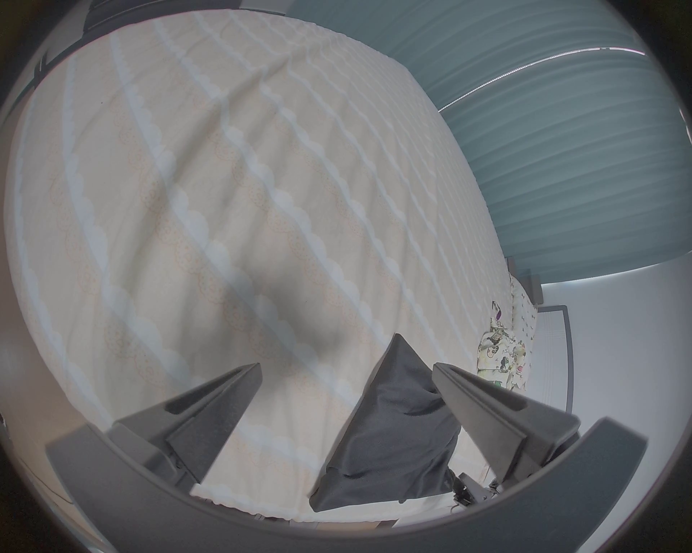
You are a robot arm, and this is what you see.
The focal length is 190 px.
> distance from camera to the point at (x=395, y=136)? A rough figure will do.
32 centimetres
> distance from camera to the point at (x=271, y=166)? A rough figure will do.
16 centimetres
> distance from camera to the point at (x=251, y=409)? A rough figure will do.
12 centimetres
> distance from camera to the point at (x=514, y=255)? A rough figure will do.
132 centimetres
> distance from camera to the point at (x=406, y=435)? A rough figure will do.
20 centimetres
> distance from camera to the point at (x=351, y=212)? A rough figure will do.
21 centimetres
